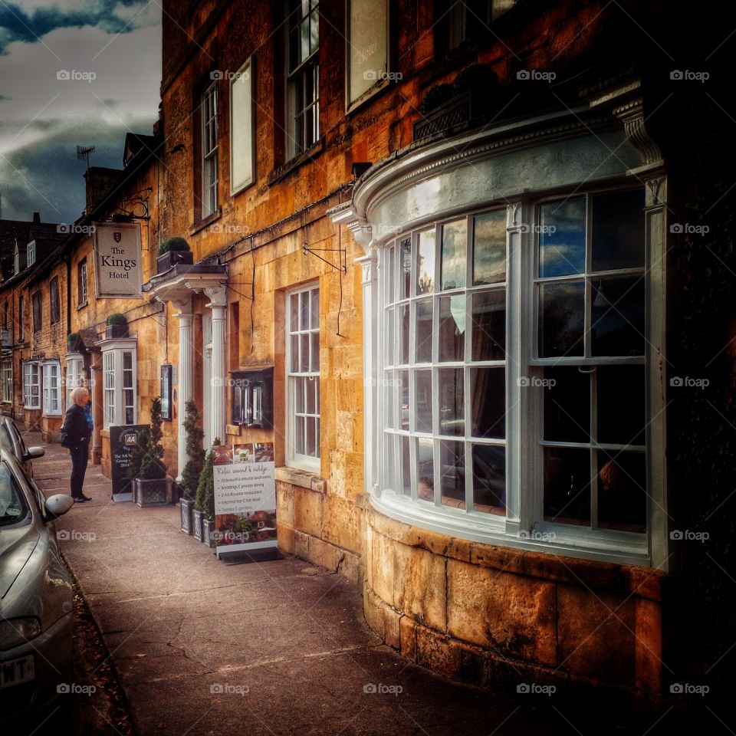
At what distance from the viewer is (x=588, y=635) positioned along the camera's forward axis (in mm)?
3875

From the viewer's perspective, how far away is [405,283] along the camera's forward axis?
5.27 metres

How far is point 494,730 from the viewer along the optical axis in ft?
12.6

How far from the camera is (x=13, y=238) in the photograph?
3697cm

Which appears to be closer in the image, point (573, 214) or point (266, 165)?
point (573, 214)

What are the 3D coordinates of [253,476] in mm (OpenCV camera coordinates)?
(-1276, 1208, 7574)

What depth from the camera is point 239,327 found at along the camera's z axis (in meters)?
9.66

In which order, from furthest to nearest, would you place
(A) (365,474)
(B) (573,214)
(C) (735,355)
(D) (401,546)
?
(A) (365,474) → (D) (401,546) → (B) (573,214) → (C) (735,355)

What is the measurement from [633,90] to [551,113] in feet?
1.79

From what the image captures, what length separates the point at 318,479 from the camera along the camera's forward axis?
7488mm

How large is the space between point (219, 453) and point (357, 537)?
189cm

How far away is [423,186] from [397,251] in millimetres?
622

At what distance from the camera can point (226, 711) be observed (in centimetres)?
417

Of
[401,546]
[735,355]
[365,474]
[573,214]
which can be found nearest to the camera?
[735,355]

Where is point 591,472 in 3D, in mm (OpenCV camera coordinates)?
(1313, 615, 3998)

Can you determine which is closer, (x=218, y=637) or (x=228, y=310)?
(x=218, y=637)

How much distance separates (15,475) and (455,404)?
10.8ft

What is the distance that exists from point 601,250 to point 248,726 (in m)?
3.48

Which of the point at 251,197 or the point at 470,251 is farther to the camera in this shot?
the point at 251,197

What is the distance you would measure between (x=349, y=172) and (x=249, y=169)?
2854 mm

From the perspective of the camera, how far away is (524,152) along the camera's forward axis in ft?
13.8

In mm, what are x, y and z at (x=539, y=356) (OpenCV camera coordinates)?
(1066, -69, 4230)

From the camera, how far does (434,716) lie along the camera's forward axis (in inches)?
159
